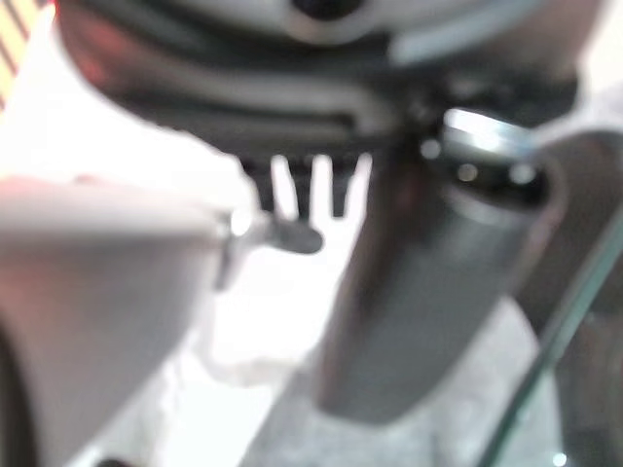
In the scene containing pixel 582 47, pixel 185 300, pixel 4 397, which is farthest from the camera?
pixel 185 300

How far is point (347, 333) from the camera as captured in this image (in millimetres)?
94

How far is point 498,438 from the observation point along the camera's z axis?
0.628 feet

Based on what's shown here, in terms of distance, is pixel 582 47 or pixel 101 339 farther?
pixel 101 339

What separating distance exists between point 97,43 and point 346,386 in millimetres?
123

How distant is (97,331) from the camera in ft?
0.240

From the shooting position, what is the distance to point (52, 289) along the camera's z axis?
0.207 feet

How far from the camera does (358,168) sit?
10.5 cm

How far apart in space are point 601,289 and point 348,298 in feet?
0.736

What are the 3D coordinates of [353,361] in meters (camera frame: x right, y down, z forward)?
(0.009, 0.038, 0.098)

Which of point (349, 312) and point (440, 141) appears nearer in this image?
point (440, 141)

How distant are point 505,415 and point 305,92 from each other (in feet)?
0.771

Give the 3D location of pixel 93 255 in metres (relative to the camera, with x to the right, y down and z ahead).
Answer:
(-0.059, 0.003, 0.076)

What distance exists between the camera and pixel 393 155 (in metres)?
0.066

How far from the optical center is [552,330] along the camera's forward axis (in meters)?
0.211

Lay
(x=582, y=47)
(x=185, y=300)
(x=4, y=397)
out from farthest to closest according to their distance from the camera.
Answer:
(x=185, y=300) → (x=4, y=397) → (x=582, y=47)

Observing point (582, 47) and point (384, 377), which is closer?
point (582, 47)

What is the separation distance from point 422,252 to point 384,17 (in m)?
0.054

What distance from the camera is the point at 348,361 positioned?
9.9cm

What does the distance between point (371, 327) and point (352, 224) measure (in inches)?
17.01

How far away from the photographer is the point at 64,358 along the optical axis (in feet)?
0.305

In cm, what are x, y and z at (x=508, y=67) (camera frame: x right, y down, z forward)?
(3.2, -3.1, 5.1)

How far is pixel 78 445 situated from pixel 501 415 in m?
0.228
